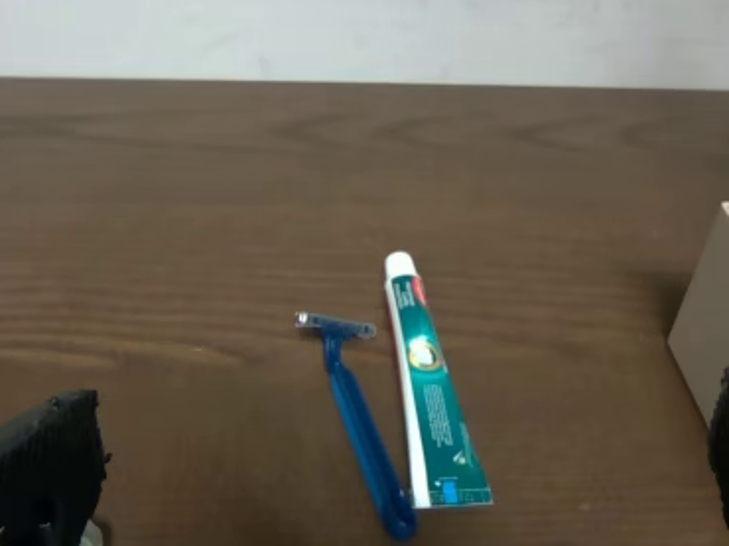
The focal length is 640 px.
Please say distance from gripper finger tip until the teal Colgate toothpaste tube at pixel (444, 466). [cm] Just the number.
18.8
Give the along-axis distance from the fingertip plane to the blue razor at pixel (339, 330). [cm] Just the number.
19.9
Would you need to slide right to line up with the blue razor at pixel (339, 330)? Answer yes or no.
no
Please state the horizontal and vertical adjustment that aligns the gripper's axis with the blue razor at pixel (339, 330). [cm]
2.8 left and 14.0 down
